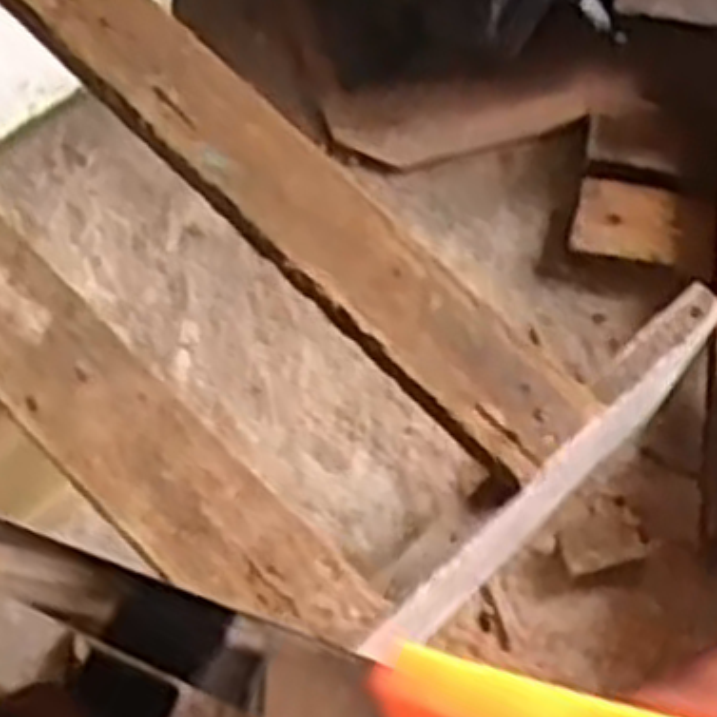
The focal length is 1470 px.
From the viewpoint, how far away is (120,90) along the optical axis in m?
0.616

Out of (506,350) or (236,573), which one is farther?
(506,350)

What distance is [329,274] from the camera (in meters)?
0.586

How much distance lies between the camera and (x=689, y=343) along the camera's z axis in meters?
0.605

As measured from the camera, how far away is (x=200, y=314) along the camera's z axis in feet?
2.570

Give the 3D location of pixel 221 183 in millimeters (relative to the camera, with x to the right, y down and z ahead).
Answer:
(-55, -70, 598)

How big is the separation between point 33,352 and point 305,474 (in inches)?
8.05

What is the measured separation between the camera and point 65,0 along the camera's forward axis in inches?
24.78

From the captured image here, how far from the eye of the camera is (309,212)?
598mm

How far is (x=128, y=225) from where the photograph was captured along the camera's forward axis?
80.2 centimetres

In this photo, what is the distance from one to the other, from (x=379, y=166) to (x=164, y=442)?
0.322m

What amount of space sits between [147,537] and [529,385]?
0.157m

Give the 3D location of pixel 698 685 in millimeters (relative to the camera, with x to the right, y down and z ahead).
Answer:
(81, 78, 344)

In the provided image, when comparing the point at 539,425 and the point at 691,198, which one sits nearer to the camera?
the point at 539,425

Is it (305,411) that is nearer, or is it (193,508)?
(193,508)

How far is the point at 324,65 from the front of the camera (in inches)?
32.82

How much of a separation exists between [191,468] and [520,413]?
0.127m

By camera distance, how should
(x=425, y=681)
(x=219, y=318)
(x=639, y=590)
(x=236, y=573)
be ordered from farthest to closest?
(x=219, y=318) → (x=639, y=590) → (x=236, y=573) → (x=425, y=681)

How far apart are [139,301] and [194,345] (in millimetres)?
38

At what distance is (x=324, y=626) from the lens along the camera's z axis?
0.520 m

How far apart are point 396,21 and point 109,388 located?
1.102 ft

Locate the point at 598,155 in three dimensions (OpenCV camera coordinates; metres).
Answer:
(0.128, -0.108, 0.791)

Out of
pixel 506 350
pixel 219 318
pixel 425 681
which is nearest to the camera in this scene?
pixel 425 681
